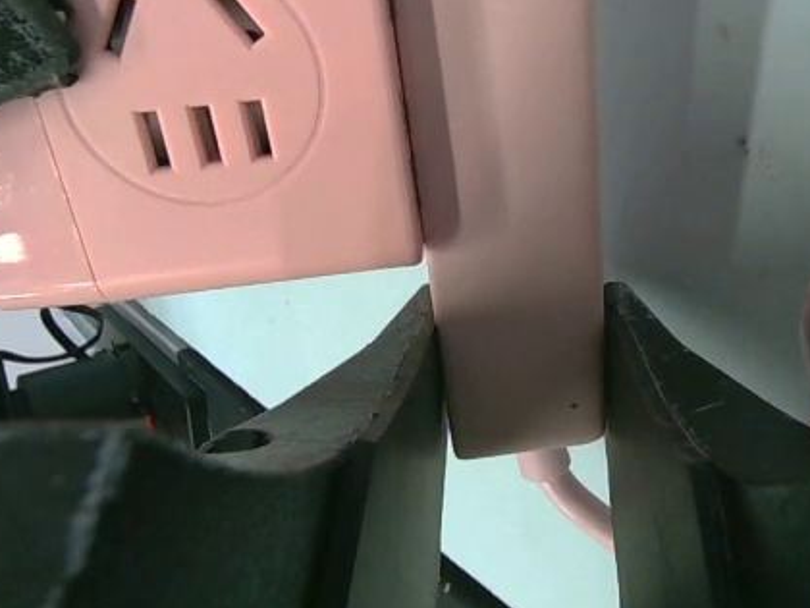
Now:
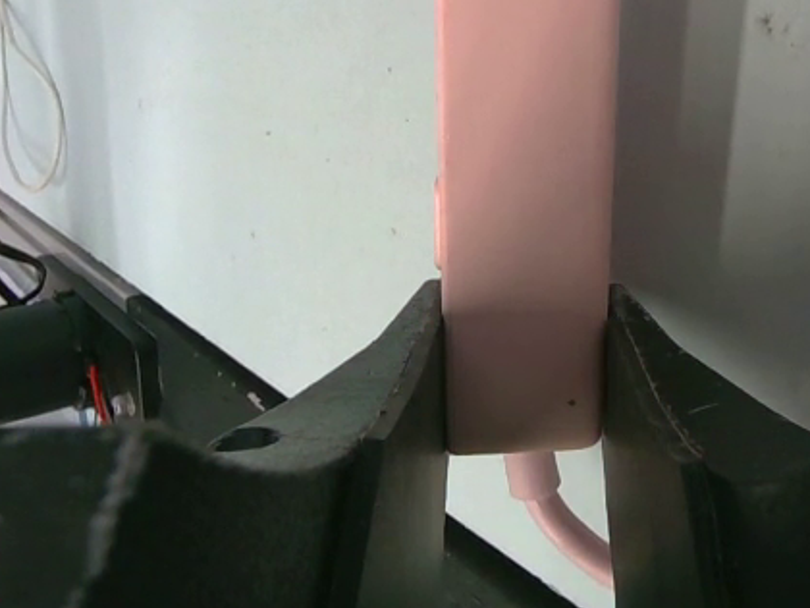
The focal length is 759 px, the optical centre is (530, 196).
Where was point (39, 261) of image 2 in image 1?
[97, 311]
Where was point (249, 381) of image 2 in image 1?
hidden
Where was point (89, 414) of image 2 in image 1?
hidden
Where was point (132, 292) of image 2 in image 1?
[182, 346]
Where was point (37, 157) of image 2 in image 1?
hidden
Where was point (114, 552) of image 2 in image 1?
on the gripper
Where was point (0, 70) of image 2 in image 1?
hidden
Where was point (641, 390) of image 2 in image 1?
on the gripper
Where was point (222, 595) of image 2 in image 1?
on the gripper
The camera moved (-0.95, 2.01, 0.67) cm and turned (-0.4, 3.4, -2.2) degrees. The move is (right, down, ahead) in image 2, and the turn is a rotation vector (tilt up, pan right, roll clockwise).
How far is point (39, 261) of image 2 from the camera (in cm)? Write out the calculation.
In image 1: (97, 311)
Lens distortion: small
With the camera's turn undone = (97, 311) rotated by (0.4, -3.4, 2.2) degrees = (31, 292)
Parallax in y = 292 - 261 = 31 px
Pixels from centre = 292 - 196 = 96 px
Depth = (focal length * move down - pixels from centre * move ahead) / parallax = (759 * 2.01 - 96 * 0.67) / 31 = (1525.59 - 64.32) / 31 = 1461.27 / 31 = 47.1 cm
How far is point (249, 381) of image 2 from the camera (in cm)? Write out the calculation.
In image 1: hidden, so can't triangulate
Depth ≈ 29.7 cm
